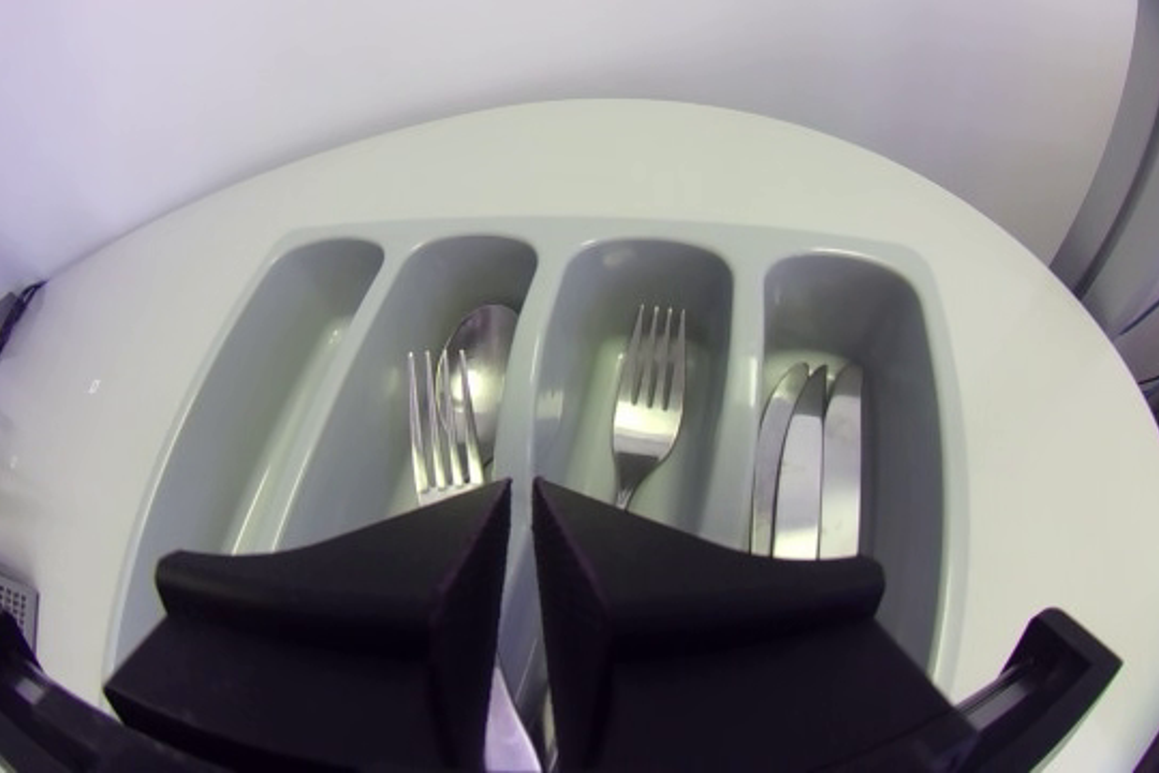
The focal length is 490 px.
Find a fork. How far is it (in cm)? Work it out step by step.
Pixel: (649, 398)
Opposite edges: (641, 481), (658, 308)
Apparent size = sqrt((658 - 641)**2 + (481 - 308)**2) = 174 px
Real size ~ 6.4 cm
Depth = focal length * real size / apparent size = 490 * 6.4 / 174 = 18.0 cm
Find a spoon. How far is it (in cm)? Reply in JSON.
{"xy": [483, 336], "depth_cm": 19.2}
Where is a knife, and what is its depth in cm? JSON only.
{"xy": [801, 451], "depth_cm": 15.3}
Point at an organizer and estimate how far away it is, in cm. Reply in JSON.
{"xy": [544, 269], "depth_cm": 16.0}
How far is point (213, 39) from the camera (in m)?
0.318
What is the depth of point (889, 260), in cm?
12.5
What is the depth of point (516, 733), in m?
0.114
